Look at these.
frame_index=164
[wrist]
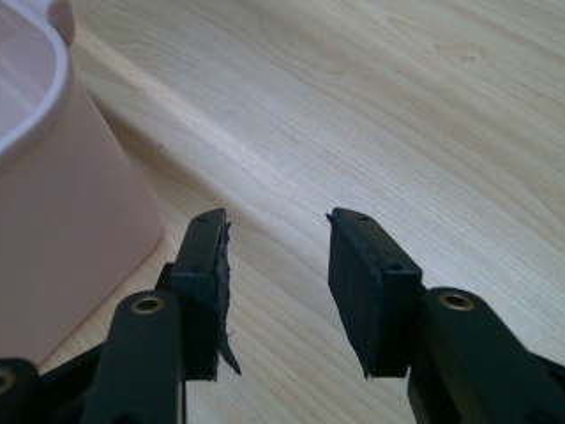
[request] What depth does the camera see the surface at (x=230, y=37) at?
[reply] About 27.2 centimetres from the camera.
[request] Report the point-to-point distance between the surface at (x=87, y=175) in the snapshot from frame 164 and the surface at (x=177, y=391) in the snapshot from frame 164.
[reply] ~10.7 centimetres
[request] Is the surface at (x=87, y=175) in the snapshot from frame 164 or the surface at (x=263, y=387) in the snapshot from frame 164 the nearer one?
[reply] That's the surface at (x=87, y=175) in the snapshot from frame 164.
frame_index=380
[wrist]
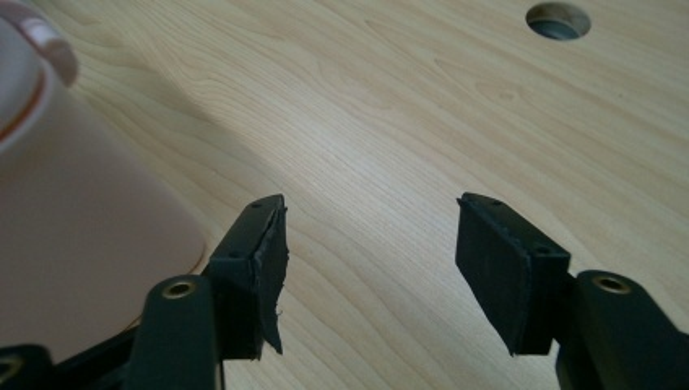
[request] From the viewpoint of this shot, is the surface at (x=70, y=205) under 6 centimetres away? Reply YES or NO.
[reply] NO
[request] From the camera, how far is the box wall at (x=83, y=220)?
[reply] 13.5 centimetres or so.
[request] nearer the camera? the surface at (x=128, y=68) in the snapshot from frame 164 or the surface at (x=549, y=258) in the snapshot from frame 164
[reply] The nearer one is the surface at (x=549, y=258) in the snapshot from frame 164.
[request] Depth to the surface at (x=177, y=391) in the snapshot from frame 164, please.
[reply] 5.0 centimetres, roughly.
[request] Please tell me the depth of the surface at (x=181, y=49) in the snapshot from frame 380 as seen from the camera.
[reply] Approximately 30.9 centimetres.
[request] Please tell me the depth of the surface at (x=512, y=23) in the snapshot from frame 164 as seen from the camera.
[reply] Around 28.0 centimetres.
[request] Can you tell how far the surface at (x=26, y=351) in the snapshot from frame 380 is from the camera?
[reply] Depth: 5.7 centimetres.
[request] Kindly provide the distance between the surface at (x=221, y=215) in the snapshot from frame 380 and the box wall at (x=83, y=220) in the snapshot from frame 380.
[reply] My estimate is 9.3 centimetres.
